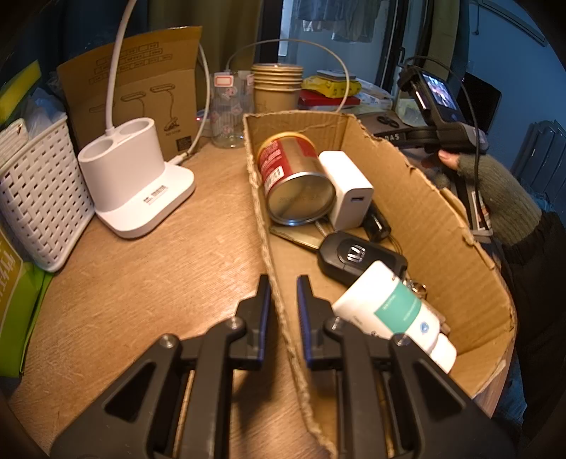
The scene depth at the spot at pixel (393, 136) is 21cm.
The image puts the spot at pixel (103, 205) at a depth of 16cm.
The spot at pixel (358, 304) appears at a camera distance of 9cm.
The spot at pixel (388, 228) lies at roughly 17cm from the camera.
